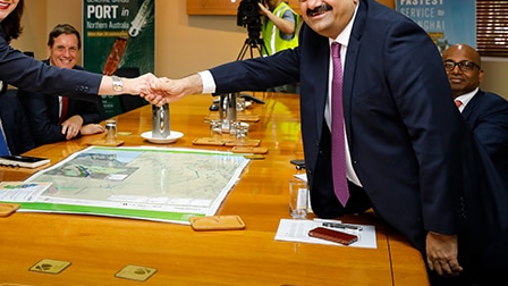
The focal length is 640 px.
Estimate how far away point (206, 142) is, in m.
2.992
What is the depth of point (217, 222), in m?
1.760
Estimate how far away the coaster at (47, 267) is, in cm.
146.9
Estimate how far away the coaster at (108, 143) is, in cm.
296.5
